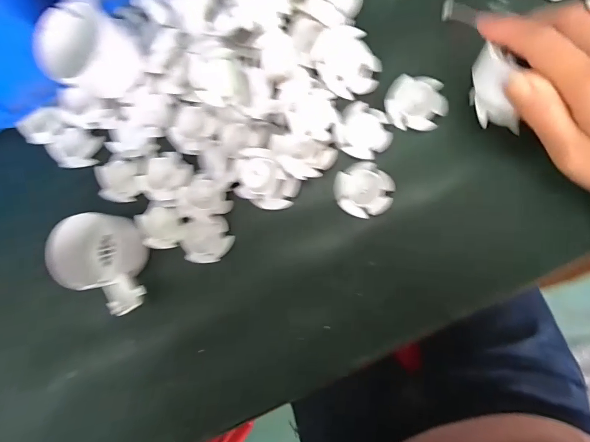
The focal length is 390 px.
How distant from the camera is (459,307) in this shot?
300 mm

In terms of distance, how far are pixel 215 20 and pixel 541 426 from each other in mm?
484

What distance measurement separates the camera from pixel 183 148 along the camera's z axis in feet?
1.07

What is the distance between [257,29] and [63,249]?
0.760ft

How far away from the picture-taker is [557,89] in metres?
0.22

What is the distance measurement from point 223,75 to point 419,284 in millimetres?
224

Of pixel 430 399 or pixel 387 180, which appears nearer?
pixel 387 180

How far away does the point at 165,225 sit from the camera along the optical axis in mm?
337

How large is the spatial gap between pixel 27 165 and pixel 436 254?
0.42 metres

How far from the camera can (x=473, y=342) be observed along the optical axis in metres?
0.48

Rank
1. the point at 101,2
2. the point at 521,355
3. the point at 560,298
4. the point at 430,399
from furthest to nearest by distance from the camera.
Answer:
the point at 560,298 > the point at 430,399 > the point at 521,355 > the point at 101,2

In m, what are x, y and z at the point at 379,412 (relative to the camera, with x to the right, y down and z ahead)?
(0.113, 0.257, 0.523)

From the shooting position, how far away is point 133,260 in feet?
1.08

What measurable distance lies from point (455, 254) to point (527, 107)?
0.12m

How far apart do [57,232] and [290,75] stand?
0.717ft

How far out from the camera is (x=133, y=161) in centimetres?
34.6

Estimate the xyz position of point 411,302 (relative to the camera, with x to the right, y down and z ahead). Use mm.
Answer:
(91, 64, 307)

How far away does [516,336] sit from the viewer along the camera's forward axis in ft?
1.50

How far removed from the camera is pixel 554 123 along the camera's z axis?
0.22 metres

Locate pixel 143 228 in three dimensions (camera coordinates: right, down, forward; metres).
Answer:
(-0.129, 0.006, 0.335)

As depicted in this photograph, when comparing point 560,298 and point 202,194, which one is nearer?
point 202,194

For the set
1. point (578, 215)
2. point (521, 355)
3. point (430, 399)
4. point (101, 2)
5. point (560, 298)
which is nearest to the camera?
point (578, 215)

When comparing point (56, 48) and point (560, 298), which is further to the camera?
point (560, 298)
